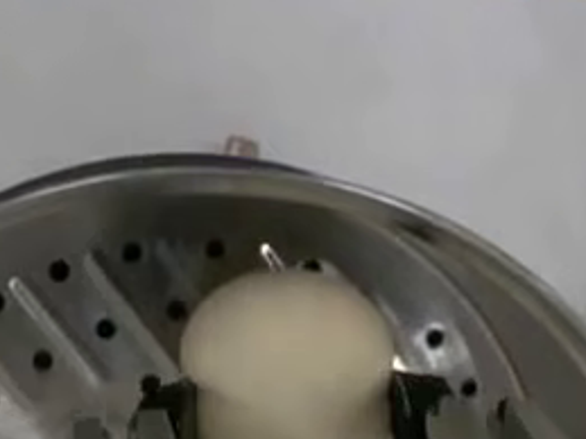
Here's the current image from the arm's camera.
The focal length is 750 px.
The spot at (557, 96) sits 44 cm from the camera.
Measured from the camera, the spot at (152, 145) is 39 cm away.
Looking through the camera, the spot at (440, 265) is about 26 cm away.
From where the picture was taken, the spot at (62, 367) is about 24 cm away.
The spot at (268, 211) has a depth from the camera of 25 cm.
Measured in 3D, the distance from the spot at (14, 145) to the spot at (440, 265) is 23 cm.
Straight-line distance, the spot at (152, 145) to the spot at (62, 367): 17 cm.
